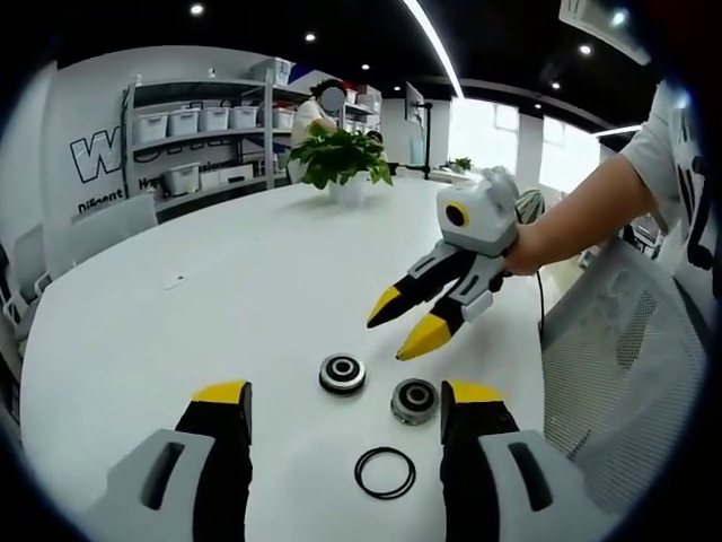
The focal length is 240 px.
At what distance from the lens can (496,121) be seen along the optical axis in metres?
3.887

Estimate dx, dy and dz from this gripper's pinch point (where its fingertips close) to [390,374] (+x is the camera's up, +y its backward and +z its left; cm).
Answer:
(-4.2, -10.9, -3.1)

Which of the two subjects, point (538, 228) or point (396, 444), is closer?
point (396, 444)

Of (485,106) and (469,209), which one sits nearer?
(469,209)

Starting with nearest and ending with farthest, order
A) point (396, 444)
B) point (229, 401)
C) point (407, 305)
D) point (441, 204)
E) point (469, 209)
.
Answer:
point (229, 401) < point (396, 444) < point (469, 209) < point (441, 204) < point (407, 305)

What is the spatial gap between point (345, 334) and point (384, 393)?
0.294ft

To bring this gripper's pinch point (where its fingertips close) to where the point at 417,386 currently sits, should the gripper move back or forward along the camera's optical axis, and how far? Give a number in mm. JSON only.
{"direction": "forward", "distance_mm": 73}

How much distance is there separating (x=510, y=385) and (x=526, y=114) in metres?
6.198

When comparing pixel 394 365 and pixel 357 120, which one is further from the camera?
pixel 357 120

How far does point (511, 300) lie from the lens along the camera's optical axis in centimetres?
33.5

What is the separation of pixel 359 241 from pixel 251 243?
0.826ft

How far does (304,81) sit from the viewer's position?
2.790m

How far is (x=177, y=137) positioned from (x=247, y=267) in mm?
1854

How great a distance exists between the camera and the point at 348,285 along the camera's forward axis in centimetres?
37.1

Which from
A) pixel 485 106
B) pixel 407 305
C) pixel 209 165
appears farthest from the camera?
pixel 485 106

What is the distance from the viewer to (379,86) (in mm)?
4333

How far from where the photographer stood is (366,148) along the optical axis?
0.750m

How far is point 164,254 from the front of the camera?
18.25 inches

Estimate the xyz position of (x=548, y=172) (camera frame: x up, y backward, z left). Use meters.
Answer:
(2.329, -3.709, -4.363)

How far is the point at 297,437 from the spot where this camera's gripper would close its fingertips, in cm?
10.3

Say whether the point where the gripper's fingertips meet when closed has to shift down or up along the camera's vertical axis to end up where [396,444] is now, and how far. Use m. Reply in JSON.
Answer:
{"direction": "down", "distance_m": 0.080}

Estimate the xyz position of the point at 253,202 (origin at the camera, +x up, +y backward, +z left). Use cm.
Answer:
(30.3, -90.5, 43.3)

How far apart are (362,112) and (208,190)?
3383 mm

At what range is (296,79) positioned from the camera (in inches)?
104.33

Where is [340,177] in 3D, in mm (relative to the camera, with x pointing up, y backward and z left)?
(336, -778, 56)

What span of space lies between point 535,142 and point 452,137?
2039 millimetres

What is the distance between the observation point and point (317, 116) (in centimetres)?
127.1
